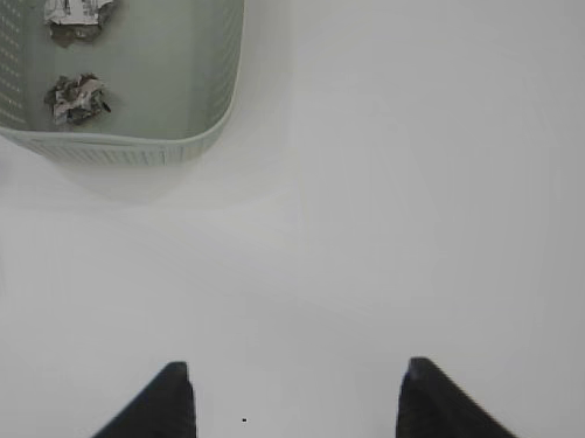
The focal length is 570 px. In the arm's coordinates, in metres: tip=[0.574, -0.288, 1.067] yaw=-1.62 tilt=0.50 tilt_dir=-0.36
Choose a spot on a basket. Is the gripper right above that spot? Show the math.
Basket: at (164, 56)
Where the gripper would land: (221, 311)
Gap right in the picture: about -0.040 m
Gap up in the picture: about 0.184 m
Picture right, in the arm's axes = (cos(yaw), sin(yaw)) = (cos(-1.62), sin(-1.62)) = (-0.049, -0.999)
Picture up, in the arm's axes = (-sin(yaw), cos(yaw)) = (0.999, -0.049)
Move = gap right * picture right + gap up * picture up = -0.040 * (-0.049, -0.999) + 0.184 * (0.999, -0.049) = (0.186, 0.031) m
Target = tip + move = (0.574, -0.288) + (0.186, 0.031) = (0.760, -0.257) m
Distance to move = sqrt(0.186^2 + 0.031^2) = 0.189 m
Lined up (within 0.02 m)? 0.189 >= 0.02, so no
